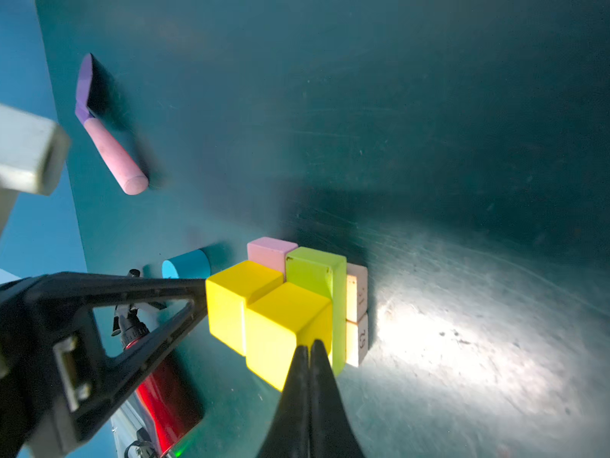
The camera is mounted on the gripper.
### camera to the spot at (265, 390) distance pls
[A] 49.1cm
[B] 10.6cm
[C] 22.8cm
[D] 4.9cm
C

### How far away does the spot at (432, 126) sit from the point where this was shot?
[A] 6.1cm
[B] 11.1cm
B

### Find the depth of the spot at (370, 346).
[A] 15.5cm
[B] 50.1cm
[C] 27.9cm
A

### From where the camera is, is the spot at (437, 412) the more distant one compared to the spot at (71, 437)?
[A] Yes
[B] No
A

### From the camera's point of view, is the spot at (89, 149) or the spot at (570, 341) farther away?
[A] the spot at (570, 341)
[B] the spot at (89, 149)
B

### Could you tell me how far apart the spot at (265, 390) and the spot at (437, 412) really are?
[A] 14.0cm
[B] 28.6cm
A

